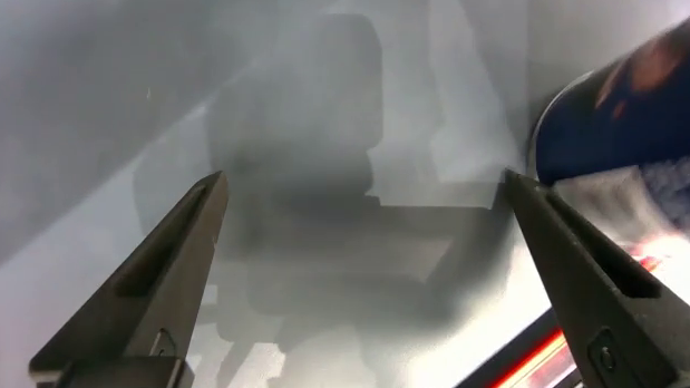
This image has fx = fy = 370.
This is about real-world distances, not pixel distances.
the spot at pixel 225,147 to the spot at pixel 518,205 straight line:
10 centimeters
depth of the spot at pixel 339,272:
13 centimeters
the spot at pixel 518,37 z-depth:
13 centimeters
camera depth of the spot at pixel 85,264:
13 centimeters
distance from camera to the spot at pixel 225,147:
13 centimeters
